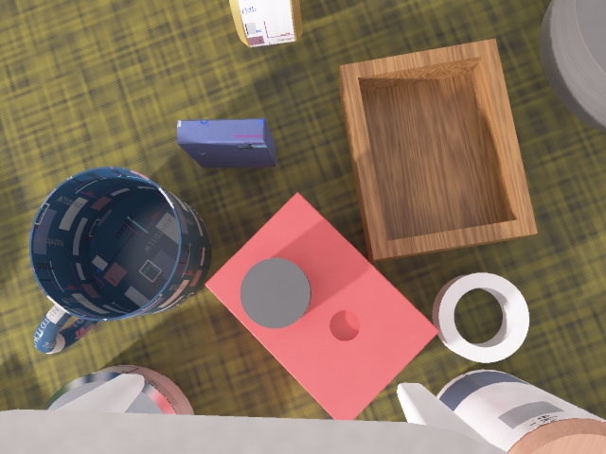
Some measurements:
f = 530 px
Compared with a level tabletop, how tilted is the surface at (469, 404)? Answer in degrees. about 90 degrees
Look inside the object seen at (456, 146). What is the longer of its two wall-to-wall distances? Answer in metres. about 0.09m
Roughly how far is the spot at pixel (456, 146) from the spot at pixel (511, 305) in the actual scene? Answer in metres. about 0.09m
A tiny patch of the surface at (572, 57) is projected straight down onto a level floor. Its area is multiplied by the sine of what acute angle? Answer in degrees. about 0 degrees
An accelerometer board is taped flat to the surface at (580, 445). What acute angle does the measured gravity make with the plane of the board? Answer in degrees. about 90 degrees
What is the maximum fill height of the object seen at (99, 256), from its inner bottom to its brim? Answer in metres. about 0.06m
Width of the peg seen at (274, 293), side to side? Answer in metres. about 0.03m
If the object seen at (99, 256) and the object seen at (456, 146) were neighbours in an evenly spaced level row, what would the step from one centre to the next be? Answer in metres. about 0.17m
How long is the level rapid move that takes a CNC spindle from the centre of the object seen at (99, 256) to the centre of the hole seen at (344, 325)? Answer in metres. about 0.12m
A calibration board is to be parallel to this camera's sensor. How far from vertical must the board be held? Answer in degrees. about 83 degrees
